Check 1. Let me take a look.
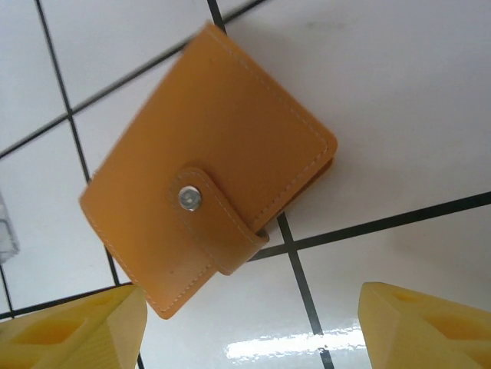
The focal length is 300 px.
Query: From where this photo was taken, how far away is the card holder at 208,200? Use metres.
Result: 0.112
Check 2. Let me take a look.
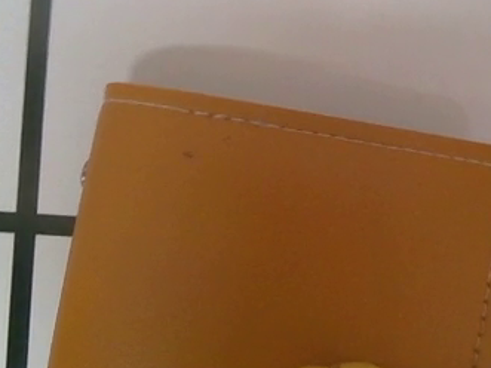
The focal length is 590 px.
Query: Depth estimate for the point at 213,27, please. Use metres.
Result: 0.115
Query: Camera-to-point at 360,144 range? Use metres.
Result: 0.100
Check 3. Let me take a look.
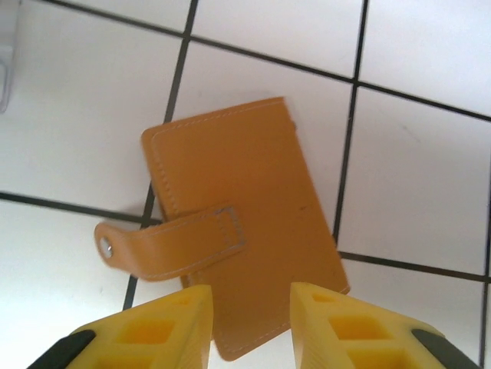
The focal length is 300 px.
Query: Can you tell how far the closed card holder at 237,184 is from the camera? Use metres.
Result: 0.139
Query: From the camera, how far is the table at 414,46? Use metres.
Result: 0.187
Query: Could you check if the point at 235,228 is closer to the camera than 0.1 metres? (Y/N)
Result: N
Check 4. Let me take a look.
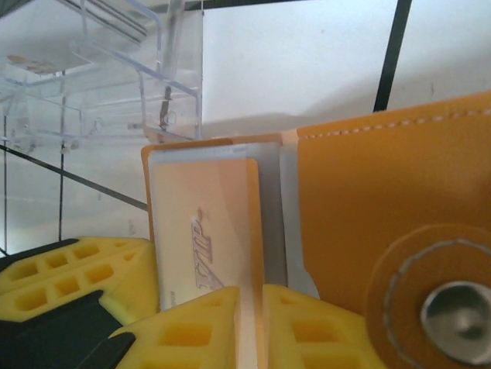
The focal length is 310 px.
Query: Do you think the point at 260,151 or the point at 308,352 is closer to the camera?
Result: point at 308,352
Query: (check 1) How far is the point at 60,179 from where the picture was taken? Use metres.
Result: 0.174
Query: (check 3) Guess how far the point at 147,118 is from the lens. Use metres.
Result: 0.154
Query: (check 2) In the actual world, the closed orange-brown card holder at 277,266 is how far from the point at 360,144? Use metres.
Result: 0.025
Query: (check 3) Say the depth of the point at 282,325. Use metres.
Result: 0.139
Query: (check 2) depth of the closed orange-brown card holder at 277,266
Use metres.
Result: 0.100
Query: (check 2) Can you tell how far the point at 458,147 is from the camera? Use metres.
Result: 0.098
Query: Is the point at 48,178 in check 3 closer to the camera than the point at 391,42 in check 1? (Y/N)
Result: N
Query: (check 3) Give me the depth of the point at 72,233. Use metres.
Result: 0.142
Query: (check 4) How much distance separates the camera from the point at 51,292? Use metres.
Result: 0.112
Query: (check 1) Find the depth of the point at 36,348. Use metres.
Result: 0.059
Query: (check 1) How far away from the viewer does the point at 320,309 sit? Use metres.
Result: 0.121
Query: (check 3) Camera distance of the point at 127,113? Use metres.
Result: 0.152
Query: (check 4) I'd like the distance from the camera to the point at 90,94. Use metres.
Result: 0.184
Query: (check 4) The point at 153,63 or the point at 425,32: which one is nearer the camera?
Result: point at 425,32
